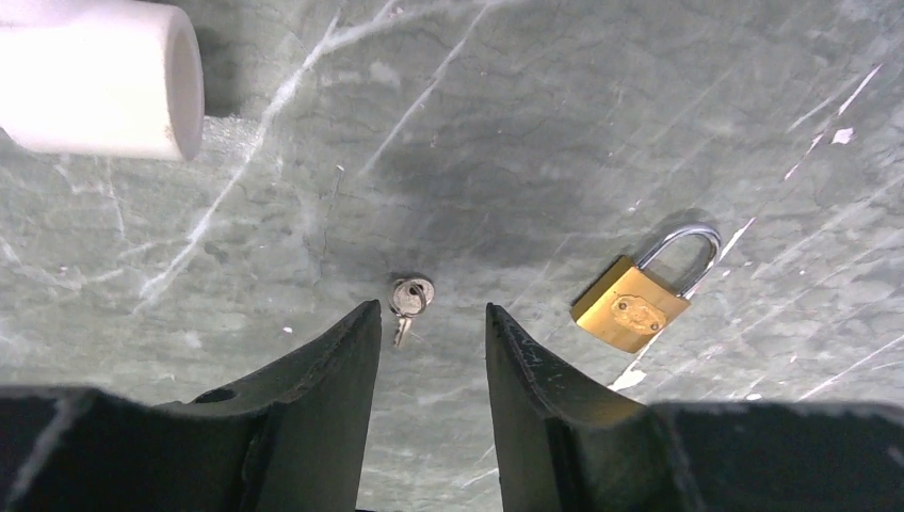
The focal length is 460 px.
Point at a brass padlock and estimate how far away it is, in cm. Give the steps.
Location: (629, 306)
Opposite edges: (598, 337), (709, 226)
Size in pixels = sqrt((709 - 598)^2 + (337 - 226)^2) = 157 px
Real size ≈ 5.6 cm
Depth = focal length * real size / size in pixels = 460 * 5.6 / 157 = 16.4 cm
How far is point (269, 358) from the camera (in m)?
0.178
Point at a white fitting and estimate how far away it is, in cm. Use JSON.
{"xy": [101, 80], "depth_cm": 8.7}
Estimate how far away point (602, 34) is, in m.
0.128
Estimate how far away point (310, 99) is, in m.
0.127
